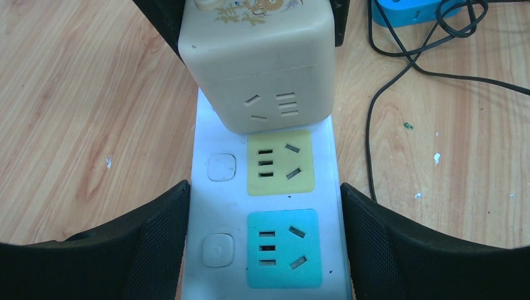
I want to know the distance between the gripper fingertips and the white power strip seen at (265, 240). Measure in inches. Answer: 1.3
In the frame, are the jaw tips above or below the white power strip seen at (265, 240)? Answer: above
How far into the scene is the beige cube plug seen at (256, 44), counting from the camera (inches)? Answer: 3.4
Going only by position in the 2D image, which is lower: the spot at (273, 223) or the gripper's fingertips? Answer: the spot at (273, 223)
